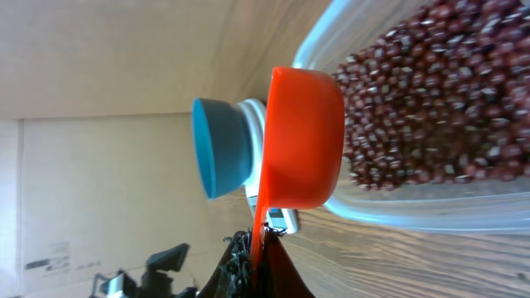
**Question:** Would the tool's pointing direction hit within 50 millimeters of the light blue bowl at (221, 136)?
**Answer:** No

**Question:** Which way should you move, and how far in each direction, so you point directly at the orange scoop?
**Answer:** Right: 15 millimeters, up: 40 millimeters

**Question:** How far to go forward till I'm level with the orange scoop?
**Answer:** 19 millimeters

**Question:** How far is the light blue bowl beyond where the jaws currently end, along the gripper axis?
**Answer:** 268 millimeters

